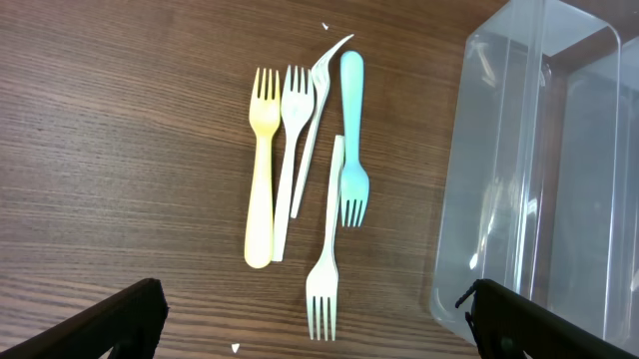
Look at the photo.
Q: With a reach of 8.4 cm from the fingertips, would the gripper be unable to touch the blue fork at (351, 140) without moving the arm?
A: Yes
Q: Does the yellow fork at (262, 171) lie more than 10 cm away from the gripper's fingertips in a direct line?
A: Yes
